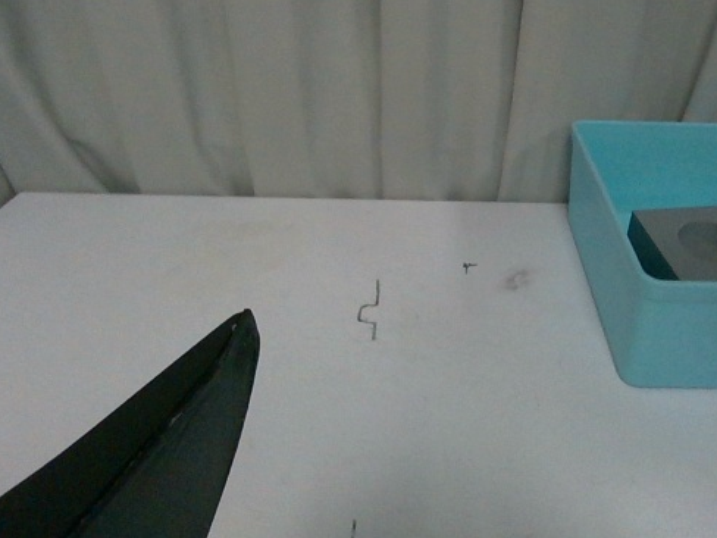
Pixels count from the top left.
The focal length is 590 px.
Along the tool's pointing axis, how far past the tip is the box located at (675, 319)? Around 20.0 cm forward.
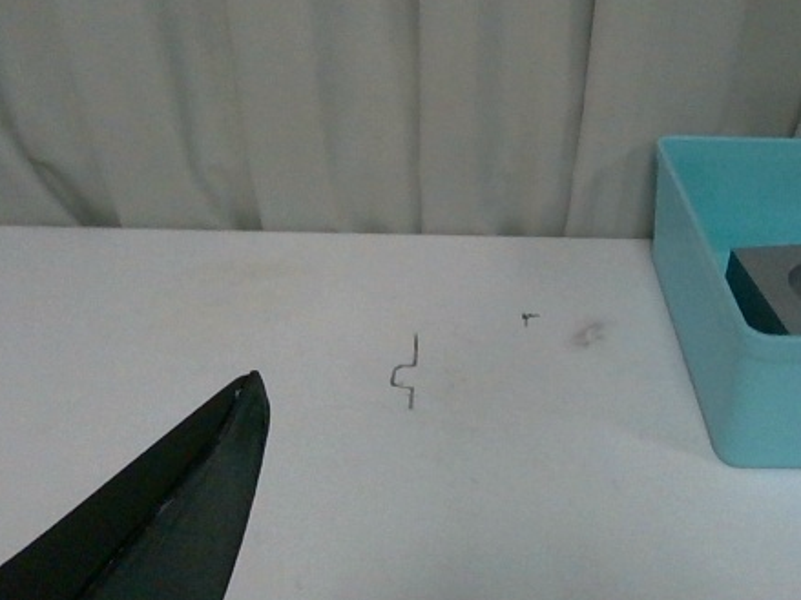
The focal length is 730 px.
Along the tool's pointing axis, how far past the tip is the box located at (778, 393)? Around 20.1 cm forward.
